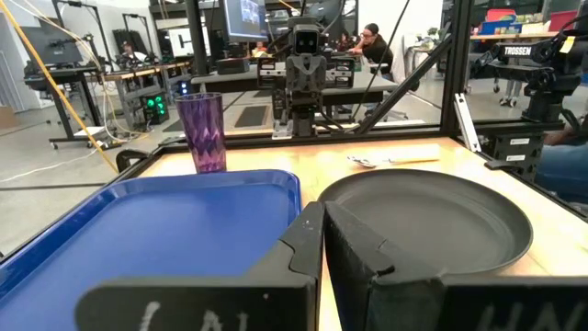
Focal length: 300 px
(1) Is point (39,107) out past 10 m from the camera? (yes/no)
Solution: no
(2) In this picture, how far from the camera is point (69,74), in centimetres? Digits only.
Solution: 391.1
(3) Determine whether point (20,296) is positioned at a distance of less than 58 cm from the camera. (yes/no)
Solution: yes
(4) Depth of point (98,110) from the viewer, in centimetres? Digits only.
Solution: 452.7
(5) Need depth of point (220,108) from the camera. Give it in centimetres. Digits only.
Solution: 57.9
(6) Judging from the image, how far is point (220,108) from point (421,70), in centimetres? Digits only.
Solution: 46.9
